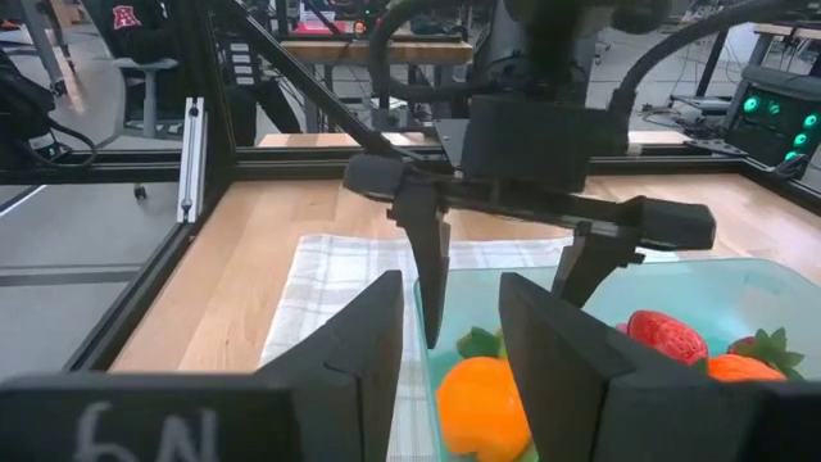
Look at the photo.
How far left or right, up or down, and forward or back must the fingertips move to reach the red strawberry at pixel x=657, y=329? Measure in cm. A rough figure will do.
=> right by 14 / down by 9 / forward by 12
